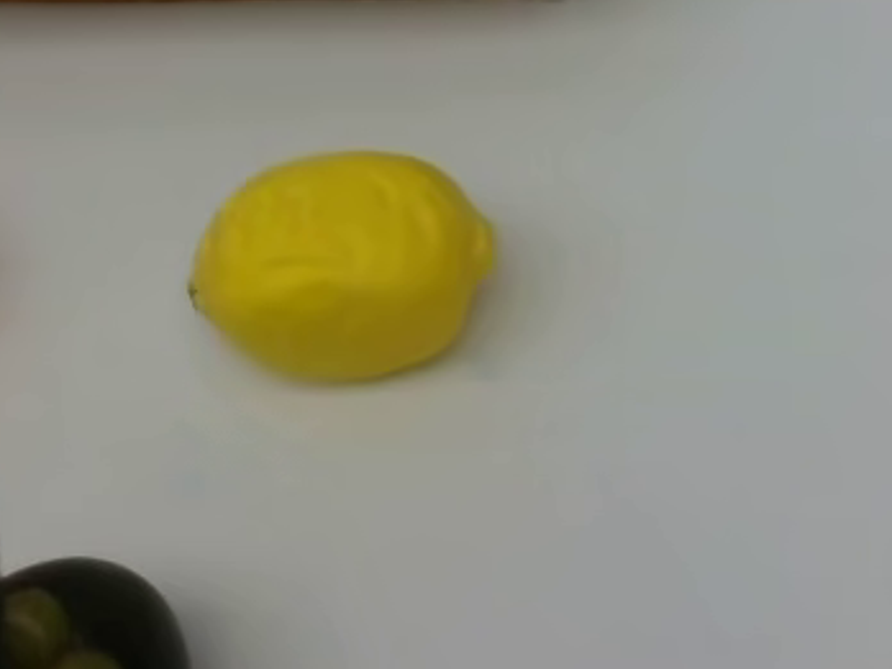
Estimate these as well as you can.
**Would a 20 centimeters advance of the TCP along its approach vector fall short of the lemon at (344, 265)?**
yep

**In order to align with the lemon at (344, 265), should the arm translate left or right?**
left

